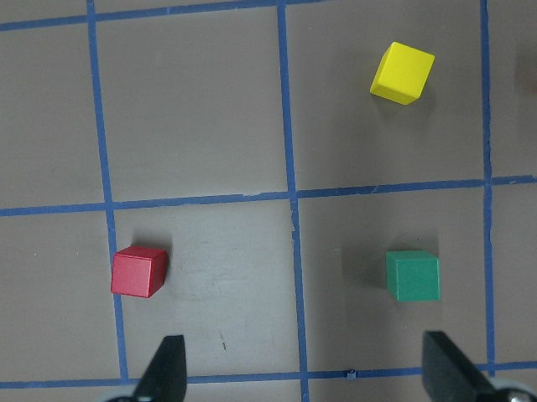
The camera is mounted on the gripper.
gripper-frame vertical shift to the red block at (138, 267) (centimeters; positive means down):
5.3
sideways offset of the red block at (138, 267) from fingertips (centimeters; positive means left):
17.1
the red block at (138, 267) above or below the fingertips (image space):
above
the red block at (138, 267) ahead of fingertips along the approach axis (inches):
11.6
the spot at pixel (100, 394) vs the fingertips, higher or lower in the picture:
lower
